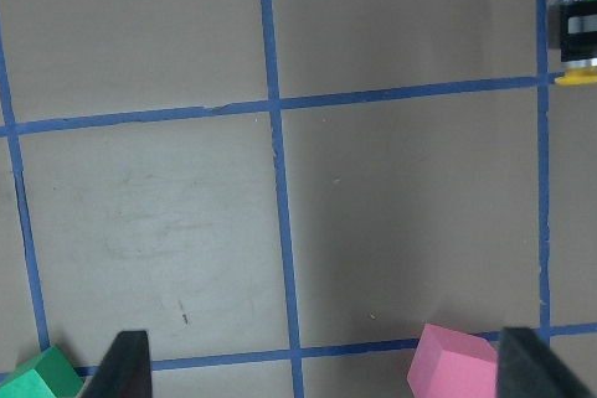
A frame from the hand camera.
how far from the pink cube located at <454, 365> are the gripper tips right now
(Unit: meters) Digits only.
0.372
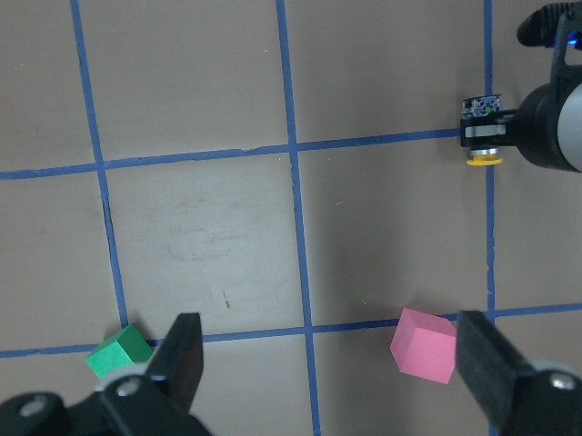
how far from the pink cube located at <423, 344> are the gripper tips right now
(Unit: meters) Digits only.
0.375
